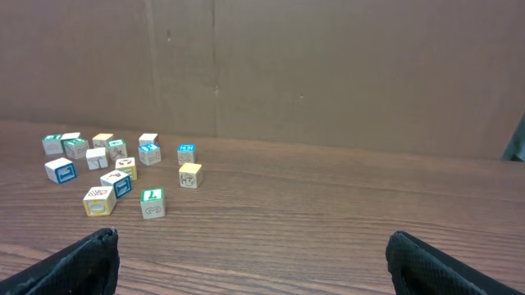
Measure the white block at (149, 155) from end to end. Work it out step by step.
Physical span ≈ 4.0 cm
Edge pixels: (149, 143), (150, 164)
Span in pixels = √((150 − 149)² + (164 − 143)²) = 21 px
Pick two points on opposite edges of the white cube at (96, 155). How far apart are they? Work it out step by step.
Physical span ≈ 3.8 cm
Edge pixels: (95, 148), (98, 168)
Span in pixels = √((98 − 95)² + (168 − 148)²) = 20 px
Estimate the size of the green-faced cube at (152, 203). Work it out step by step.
Physical span ≈ 4.2 cm
Edge pixels: (151, 188), (154, 217)
Span in pixels = √((154 − 151)² + (217 − 188)²) = 29 px
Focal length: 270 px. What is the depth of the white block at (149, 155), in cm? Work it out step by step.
Depth = focal length × physical span / span in pixels = 270 × 4.0 / 21 = 51.4 cm
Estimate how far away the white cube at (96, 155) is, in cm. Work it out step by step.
Depth = focal length × physical span / span in pixels = 270 × 3.8 / 20 = 51.3 cm
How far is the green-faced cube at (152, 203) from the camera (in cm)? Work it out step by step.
Depth = focal length × physical span / span in pixels = 270 × 4.2 / 29 = 39.1 cm
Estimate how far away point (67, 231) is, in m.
0.348
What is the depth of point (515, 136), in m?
0.575
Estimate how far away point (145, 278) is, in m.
0.291
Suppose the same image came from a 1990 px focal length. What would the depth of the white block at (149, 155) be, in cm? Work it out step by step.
Depth = focal length × physical span / span in pixels = 1990 × 4.0 / 21 = 379.0 cm
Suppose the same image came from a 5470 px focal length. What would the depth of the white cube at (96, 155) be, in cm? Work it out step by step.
Depth = focal length × physical span / span in pixels = 5470 × 3.8 / 20 = 1039.3 cm
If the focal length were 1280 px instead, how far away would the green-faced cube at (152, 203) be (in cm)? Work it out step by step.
Depth = focal length × physical span / span in pixels = 1280 × 4.2 / 29 = 185.4 cm
